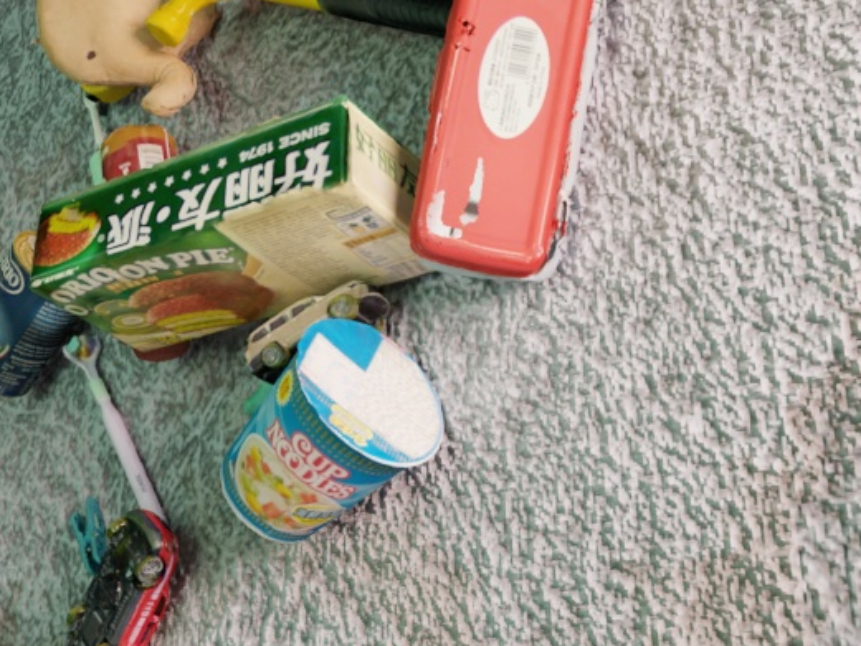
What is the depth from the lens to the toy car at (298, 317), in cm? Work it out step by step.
Opposite edges: (247, 364), (381, 293)
True span across the line of sight ≈ 9.0 cm
Apparent span = √((381 - 247)² + (364 - 293)²) = 152 px
Focal length ≈ 1520 px
Depth = focal length · true span / apparent span = 1520 · 9.0 / 152 = 90.0 cm
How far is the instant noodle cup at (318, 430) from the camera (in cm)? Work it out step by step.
Opposite edges: (223, 492), (421, 369)
True span across the line of sight ≈ 13.3 cm
Apparent span = √((421 - 223)² + (492 - 369)²) = 233 px
Depth = focal length · true span / apparent span = 1520 · 13.3 / 233 = 86.8 cm
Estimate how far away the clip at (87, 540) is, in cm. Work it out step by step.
Opposite edges: (75, 510), (96, 572)
True span across the line of sight ≈ 4.6 cm
Apparent span = √((96 - 75)² + (572 - 510)²) = 65 px
Depth = focal length · true span / apparent span = 1520 · 4.6 / 65 = 107.6 cm
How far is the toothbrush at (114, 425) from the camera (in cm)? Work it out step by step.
Opposite edges: (75, 335), (164, 518)
True span across the line of sight ≈ 14.4 cm
Apparent span = √((164 - 75)² + (518 - 335)²) = 203 px
Depth = focal length · true span / apparent span = 1520 · 14.4 / 203 = 107.8 cm
